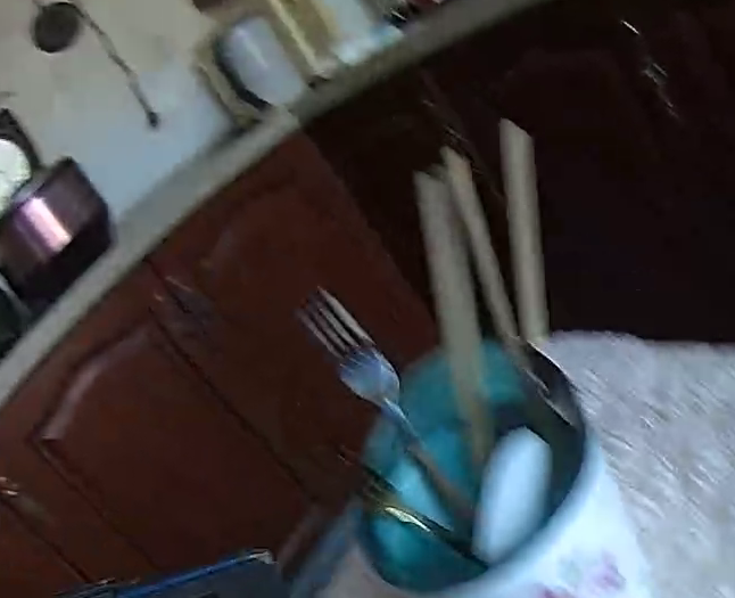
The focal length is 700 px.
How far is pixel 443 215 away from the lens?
0.330m

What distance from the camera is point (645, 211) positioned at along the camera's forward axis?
999mm

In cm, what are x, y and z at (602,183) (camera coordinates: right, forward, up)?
(34.5, 102.2, 18.3)

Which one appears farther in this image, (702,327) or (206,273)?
(206,273)

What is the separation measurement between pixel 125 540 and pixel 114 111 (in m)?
1.098

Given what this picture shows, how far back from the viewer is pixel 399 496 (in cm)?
33.9

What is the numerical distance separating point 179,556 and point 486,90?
3.164 ft

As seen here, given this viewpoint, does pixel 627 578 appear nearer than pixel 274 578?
No

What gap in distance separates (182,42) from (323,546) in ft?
4.521

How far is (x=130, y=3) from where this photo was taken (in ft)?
5.798

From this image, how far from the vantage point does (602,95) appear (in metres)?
0.922

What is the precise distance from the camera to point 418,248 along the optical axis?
1.442m

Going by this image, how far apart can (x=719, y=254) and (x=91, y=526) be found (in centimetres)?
113.4

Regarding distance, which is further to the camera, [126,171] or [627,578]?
[126,171]

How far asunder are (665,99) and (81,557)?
117.6 centimetres

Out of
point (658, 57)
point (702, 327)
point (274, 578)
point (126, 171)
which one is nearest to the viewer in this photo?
point (274, 578)

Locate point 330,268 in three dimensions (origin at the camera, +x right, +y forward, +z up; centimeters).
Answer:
(-7.8, 145.8, 6.4)

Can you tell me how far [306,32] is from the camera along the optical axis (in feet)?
4.959

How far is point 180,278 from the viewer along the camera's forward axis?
1.283 meters

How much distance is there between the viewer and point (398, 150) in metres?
1.289

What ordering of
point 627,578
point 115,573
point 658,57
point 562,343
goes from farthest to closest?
1. point 115,573
2. point 658,57
3. point 562,343
4. point 627,578

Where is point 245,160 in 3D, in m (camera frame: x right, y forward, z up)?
(-0.250, 1.365, 0.276)

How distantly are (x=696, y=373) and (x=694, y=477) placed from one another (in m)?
0.060
